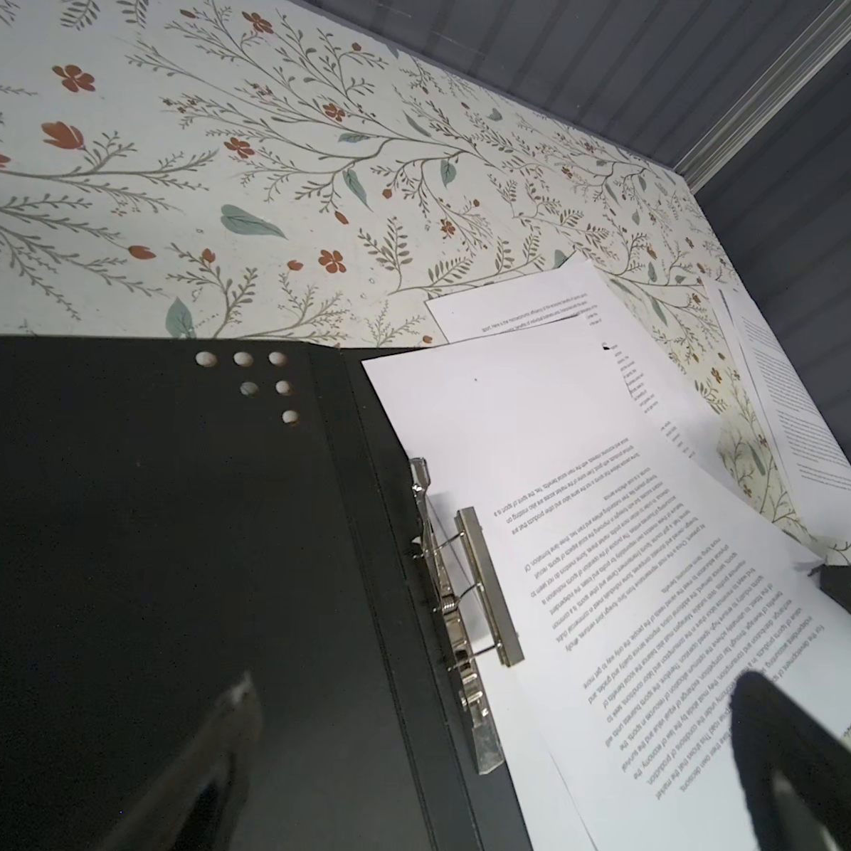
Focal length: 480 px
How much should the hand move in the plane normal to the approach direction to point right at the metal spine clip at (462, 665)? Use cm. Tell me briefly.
It's 1.2 centimeters left and 10.0 centimeters down.
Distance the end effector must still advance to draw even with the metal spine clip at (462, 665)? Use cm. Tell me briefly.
Roughly 8.8 centimeters.
